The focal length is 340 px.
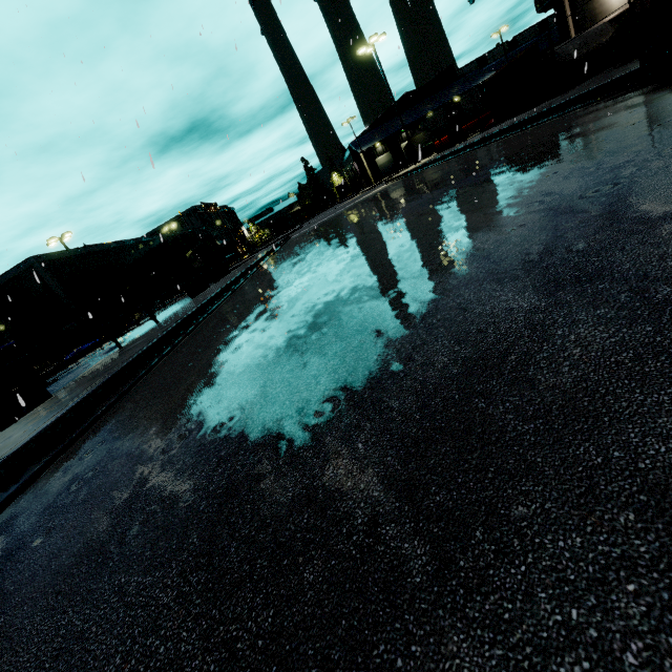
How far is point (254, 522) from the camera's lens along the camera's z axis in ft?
4.42

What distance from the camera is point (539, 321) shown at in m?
1.58

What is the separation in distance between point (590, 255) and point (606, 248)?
0.09 meters

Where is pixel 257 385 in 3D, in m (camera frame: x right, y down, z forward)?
(-0.62, 0.39, 2.64)

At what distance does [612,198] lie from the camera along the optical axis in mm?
2424

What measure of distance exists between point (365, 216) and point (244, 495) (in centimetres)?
1118

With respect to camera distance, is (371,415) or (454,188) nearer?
(371,415)

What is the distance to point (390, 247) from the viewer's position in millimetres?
4867

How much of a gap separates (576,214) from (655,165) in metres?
0.79

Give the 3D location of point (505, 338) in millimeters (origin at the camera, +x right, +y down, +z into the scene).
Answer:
(805, 12, 1596)

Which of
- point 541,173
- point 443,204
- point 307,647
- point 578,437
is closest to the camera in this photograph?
point 307,647

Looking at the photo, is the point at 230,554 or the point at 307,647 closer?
the point at 307,647

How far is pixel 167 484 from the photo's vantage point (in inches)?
77.6

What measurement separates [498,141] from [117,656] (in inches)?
589

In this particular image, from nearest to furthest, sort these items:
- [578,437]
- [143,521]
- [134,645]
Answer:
[578,437] < [134,645] < [143,521]

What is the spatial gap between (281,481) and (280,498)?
0.10 metres

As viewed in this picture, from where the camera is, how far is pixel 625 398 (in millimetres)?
1031

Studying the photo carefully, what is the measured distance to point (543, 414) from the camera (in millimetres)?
1127

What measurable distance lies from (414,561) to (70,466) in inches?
142

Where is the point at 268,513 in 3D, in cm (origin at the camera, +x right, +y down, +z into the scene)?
(-27, 72, 135)

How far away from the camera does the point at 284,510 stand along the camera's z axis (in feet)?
4.35

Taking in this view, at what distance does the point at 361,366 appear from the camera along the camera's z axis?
2.06 meters

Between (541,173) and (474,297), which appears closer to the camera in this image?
(474,297)
